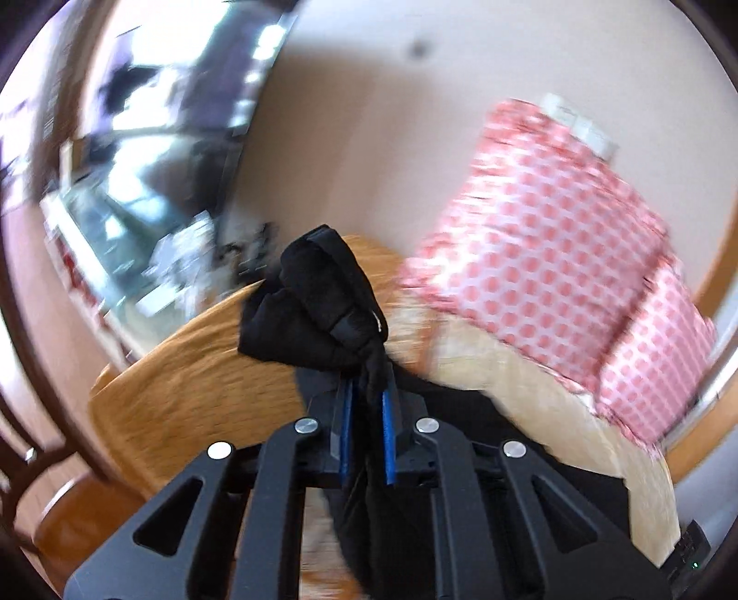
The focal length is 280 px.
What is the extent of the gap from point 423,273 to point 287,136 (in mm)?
490

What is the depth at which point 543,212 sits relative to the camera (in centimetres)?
43.0

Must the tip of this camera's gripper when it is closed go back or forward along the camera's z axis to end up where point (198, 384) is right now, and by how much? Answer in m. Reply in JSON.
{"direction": "forward", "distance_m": 0.082}

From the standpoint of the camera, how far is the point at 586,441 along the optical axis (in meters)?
0.353

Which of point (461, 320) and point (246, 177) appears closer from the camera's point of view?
point (461, 320)

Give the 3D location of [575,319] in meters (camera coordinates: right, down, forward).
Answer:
(0.407, 0.033, 0.445)

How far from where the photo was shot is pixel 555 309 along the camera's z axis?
0.452 m

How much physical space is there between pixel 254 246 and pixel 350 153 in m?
0.349

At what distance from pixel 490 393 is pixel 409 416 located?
1.116ft

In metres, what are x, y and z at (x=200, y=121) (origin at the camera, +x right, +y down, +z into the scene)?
(-0.403, -0.438, 0.495)

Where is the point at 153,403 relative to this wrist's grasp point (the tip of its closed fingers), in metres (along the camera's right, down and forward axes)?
(-0.178, 0.049, 0.045)

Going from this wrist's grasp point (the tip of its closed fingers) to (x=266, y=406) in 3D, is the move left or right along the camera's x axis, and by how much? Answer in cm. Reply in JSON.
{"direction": "left", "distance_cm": 8.9}

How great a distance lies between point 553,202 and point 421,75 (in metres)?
0.392

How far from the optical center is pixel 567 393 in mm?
452

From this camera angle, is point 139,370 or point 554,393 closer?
point 139,370

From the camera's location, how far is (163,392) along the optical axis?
0.188 metres

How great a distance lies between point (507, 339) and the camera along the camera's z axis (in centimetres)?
49.4

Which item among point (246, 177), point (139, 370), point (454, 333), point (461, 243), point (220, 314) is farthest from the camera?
point (246, 177)

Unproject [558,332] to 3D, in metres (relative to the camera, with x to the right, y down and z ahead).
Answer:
(0.370, 0.057, 0.457)

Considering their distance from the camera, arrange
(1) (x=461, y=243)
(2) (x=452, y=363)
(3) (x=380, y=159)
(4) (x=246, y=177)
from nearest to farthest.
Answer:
(2) (x=452, y=363), (1) (x=461, y=243), (3) (x=380, y=159), (4) (x=246, y=177)

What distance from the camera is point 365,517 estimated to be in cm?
10.6

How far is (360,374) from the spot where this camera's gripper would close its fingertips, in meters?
0.031

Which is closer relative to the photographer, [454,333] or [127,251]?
[454,333]

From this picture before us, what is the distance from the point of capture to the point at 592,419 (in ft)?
1.356

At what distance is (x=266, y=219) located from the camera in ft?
2.405

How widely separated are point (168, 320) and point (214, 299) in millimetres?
126

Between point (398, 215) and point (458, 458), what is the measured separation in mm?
610
